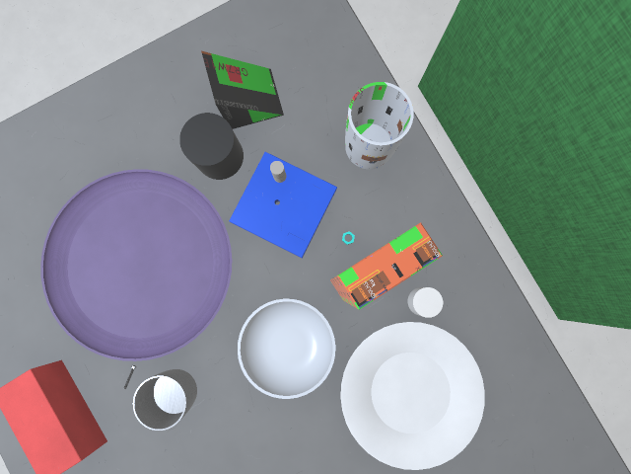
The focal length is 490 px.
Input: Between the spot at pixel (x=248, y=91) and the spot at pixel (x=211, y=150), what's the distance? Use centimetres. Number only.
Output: 8
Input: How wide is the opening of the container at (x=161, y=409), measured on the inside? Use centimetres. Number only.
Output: 5
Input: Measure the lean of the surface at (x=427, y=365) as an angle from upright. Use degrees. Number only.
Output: 90
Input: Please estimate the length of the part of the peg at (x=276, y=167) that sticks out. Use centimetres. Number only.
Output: 4
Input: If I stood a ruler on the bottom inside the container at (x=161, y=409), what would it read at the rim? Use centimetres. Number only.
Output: 5
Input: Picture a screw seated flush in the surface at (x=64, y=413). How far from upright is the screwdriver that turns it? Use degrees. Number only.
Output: 90
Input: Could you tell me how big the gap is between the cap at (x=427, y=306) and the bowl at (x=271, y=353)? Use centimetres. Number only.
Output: 9
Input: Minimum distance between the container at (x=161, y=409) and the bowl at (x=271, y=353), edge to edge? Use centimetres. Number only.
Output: 5
